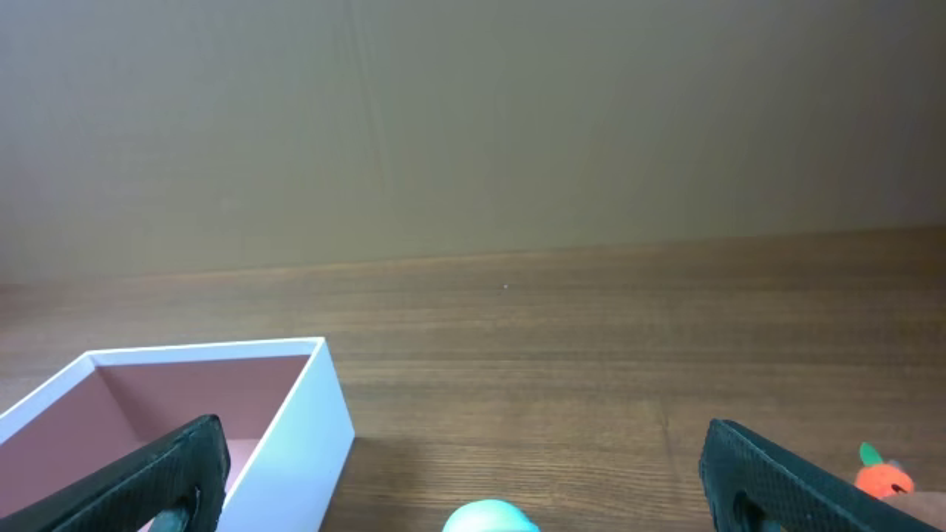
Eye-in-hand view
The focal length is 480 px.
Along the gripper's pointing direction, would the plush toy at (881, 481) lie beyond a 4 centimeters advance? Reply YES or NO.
YES
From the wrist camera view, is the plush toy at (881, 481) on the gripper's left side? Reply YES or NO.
NO
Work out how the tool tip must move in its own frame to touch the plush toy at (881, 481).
20.0 centimeters right, 12.1 centimeters down, 9.6 centimeters forward
